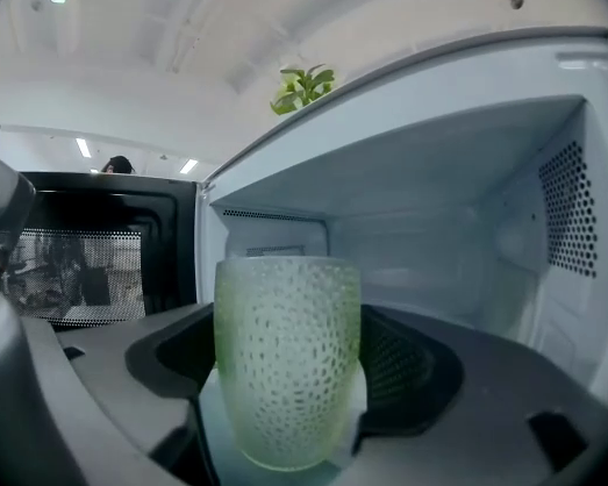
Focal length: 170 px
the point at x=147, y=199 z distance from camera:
143 mm
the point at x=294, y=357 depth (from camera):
58 mm
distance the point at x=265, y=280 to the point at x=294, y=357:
30 mm
